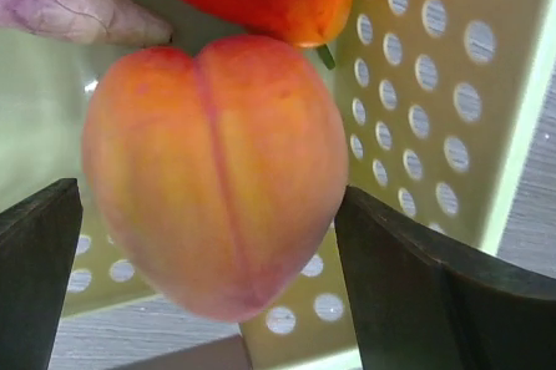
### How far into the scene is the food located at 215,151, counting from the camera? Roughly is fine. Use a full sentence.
In camera coordinates, the food located at 215,151 has a depth of 109 millimeters.

